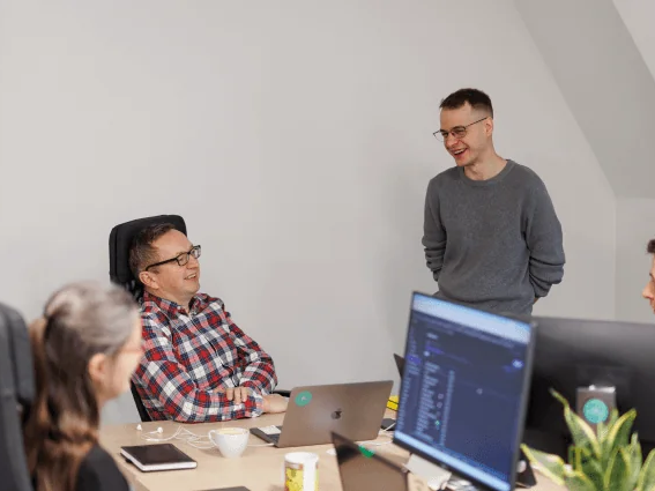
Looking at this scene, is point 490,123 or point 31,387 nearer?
point 31,387

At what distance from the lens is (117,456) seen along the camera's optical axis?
2.87m

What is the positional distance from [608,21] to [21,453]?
132 inches

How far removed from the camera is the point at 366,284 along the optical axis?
193 inches

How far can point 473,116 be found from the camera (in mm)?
4164

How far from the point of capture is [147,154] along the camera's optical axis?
4461 millimetres

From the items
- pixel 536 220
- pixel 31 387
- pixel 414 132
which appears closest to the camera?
pixel 31 387

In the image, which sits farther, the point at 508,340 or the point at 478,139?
the point at 478,139

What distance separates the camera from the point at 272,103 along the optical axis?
15.3 feet

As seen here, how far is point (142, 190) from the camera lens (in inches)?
176

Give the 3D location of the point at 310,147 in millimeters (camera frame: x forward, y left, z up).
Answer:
(4724, 71, 402)

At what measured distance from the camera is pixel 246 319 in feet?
15.4

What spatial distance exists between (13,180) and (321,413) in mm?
1860

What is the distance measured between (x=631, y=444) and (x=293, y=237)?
105 inches

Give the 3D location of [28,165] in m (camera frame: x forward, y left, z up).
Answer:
(4.28, 1.11, 0.29)

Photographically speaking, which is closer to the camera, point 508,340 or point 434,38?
point 508,340

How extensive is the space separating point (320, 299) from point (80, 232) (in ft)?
3.44

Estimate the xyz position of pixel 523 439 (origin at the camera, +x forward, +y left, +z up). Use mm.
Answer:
(2441, -417, -412)

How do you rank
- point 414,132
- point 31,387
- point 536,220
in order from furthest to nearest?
point 414,132, point 536,220, point 31,387

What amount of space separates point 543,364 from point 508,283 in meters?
1.87

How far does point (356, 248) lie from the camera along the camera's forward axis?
4866 millimetres

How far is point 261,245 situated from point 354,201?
0.45 m

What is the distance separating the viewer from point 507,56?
199 inches
